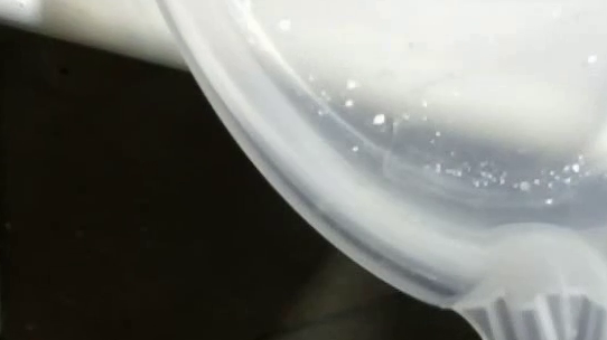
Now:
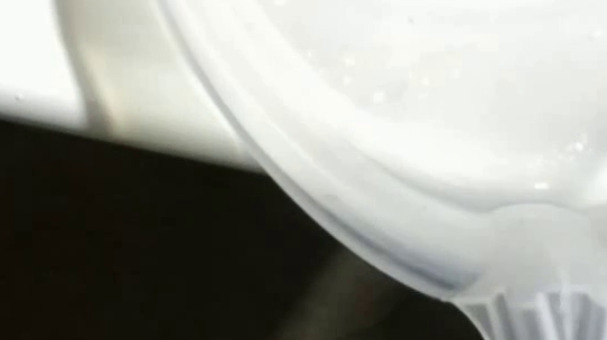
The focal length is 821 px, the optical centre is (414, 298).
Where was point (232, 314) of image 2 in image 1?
[254, 280]
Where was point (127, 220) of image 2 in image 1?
[154, 184]
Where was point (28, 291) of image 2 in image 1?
[59, 249]
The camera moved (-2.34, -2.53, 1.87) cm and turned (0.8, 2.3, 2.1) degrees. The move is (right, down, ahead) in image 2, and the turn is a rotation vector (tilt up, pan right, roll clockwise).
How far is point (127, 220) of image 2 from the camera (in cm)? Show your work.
In image 1: (154, 184)
Lens distortion: small
With the camera's turn undone = (154, 184) rotated by (-0.8, -2.3, -2.1) degrees = (114, 204)
Disparity in y = 204 - 220 = -16 px
Pixels from centre = 204 - 298 = -94 px
Depth = (focal length * move down - pixels from centre * move ahead) / disparity = (821 * (-2.53) - (-94) * 1.87) / (-16) = (-2077.13 - (-175.78)) / (-16) = -1901.35 / (-16) = 118.8 cm
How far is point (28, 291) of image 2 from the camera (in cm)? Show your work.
In image 1: (59, 249)
Lens distortion: small
With the camera's turn undone = (59, 249) rotated by (-0.8, -2.3, -2.1) degrees = (18, 274)
Disparity in y = 274 - 291 = -17 px
Pixels from centre = 274 - 298 = -24 px
Depth = (focal length * move down - pixels from centre * move ahead) / disparity = (821 * (-2.53) - (-24) * 1.87) / (-17) = (-2077.13 - (-44.88)) / (-17) = -2032.25 / (-17) = 119.5 cm
